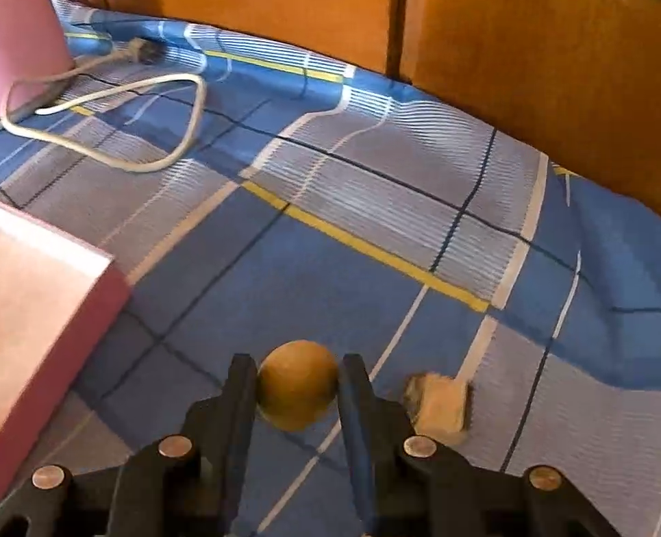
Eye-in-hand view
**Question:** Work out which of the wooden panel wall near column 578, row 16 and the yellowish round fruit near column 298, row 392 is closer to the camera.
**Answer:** yellowish round fruit

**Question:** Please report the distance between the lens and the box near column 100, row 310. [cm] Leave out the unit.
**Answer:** 18.2

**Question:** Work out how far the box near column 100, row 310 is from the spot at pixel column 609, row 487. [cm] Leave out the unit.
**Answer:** 26.4

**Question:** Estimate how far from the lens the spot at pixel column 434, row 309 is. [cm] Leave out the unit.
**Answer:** 21.6

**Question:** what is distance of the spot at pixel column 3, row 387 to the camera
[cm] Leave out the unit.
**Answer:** 16.4

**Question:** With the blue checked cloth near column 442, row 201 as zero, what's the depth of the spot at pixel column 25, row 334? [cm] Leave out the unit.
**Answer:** -6.6

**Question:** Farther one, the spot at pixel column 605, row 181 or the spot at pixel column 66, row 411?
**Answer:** spot at pixel column 605, row 181

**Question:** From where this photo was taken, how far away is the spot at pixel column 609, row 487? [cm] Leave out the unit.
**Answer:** 15.1

